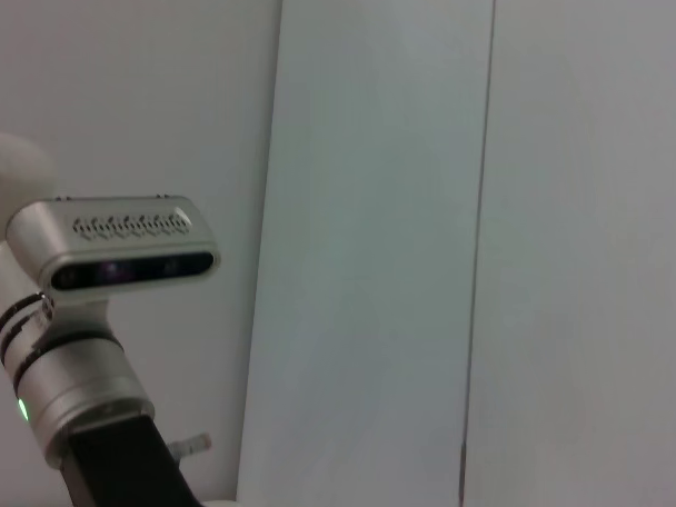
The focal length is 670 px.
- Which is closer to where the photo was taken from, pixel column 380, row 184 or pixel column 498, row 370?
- pixel column 498, row 370
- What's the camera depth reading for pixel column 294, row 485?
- 759 millimetres
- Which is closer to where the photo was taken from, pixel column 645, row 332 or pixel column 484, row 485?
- pixel column 645, row 332
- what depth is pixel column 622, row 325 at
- 484 millimetres
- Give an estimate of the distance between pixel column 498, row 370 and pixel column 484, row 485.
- 95 millimetres
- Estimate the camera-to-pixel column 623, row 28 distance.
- 499 millimetres
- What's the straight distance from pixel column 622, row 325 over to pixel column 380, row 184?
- 283 millimetres
